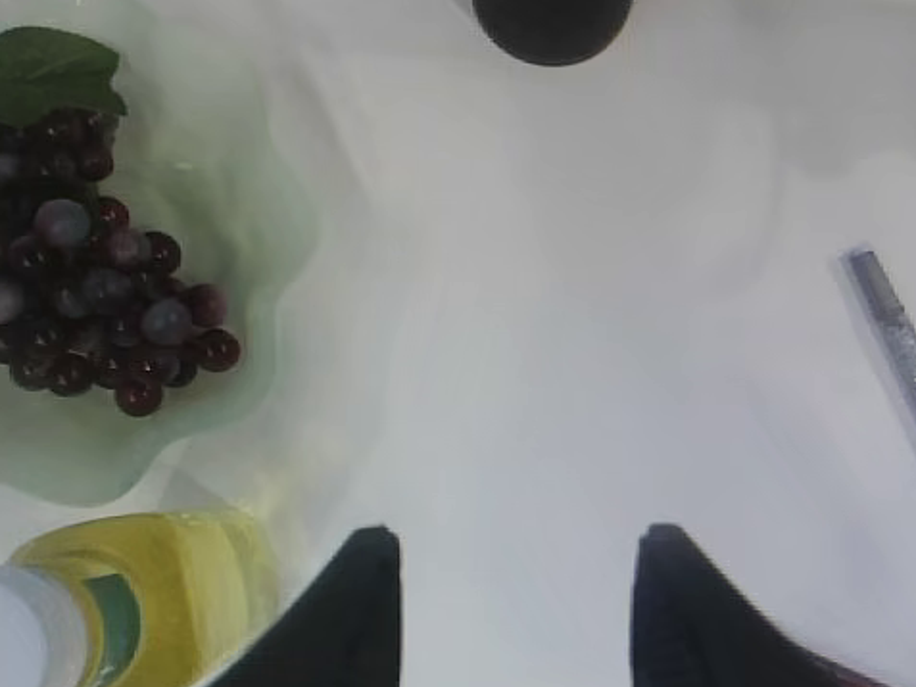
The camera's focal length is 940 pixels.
left or right for the grape at (62,221)
A) right
B) left
Answer: B
Tell me whether the jaws would still fall short of the grape at (62,221) once pushed 20 in along their axis.
A) No
B) Yes
Answer: A
